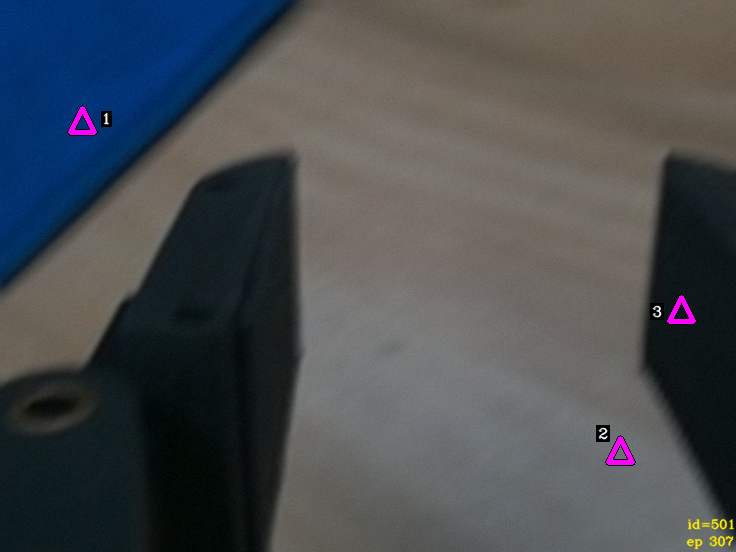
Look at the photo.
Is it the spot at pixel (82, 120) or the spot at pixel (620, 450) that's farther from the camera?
The spot at pixel (82, 120) is further away.

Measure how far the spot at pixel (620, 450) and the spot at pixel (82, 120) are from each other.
Approximately 0.111 m.

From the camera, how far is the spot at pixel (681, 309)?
Around 0.094 m.

